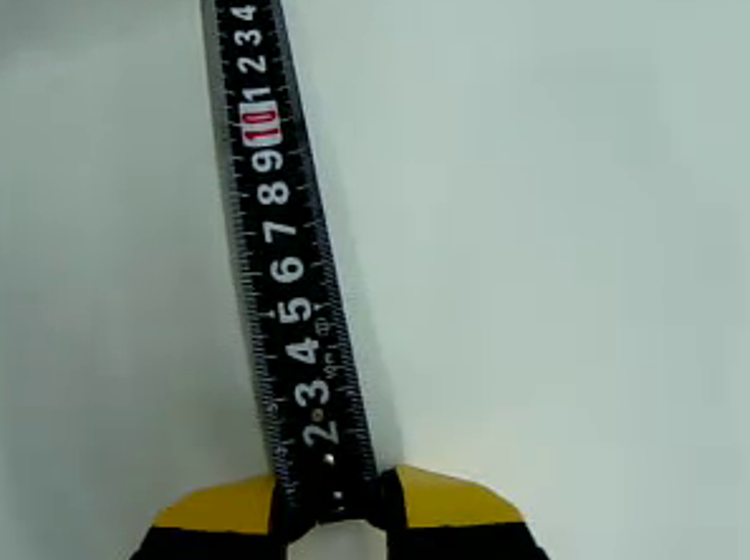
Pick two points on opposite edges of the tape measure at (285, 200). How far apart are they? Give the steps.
Actual size ~ 2.2 cm
Opposite edges: (229, 212), (318, 194)
Size in the image = sqrt((318 - 229)**2 + (212 - 194)**2) = 91 px
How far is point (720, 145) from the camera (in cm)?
14.1
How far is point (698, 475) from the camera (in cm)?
11.6
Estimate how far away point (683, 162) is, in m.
0.140
